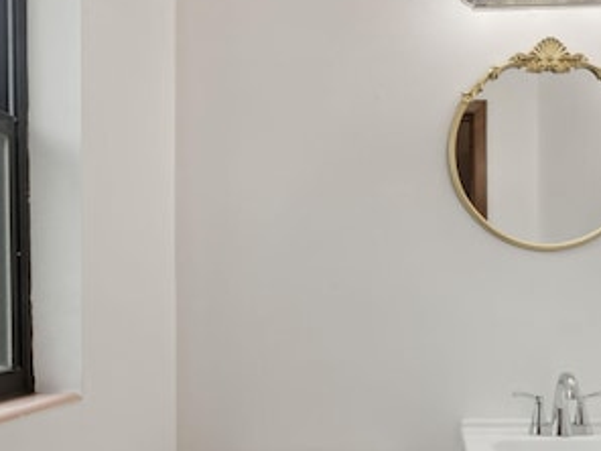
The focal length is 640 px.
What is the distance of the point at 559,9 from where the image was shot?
1.71 m

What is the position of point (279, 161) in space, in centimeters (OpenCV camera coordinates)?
(-5, -17, 181)

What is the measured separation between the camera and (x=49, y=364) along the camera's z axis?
133 centimetres

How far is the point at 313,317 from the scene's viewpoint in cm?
173

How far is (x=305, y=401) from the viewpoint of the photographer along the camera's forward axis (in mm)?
1706

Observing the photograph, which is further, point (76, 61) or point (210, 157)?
point (210, 157)

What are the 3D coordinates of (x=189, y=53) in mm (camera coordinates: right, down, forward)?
(-282, -454, 1891)

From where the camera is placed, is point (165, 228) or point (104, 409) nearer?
point (104, 409)

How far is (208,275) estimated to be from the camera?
1804mm

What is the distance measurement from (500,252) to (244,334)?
0.73 meters

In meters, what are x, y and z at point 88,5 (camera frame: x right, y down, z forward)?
(-0.40, -0.43, 1.43)

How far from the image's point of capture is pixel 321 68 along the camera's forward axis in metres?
1.82

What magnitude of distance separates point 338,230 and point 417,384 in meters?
0.47

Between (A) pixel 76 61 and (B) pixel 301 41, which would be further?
(B) pixel 301 41

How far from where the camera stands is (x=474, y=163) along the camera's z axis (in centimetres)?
170

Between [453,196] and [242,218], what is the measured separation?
0.58m

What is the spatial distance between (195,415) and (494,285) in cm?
88

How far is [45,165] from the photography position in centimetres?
138

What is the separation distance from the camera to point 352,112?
1.79m

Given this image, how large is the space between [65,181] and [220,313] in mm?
574

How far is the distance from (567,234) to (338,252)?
622mm
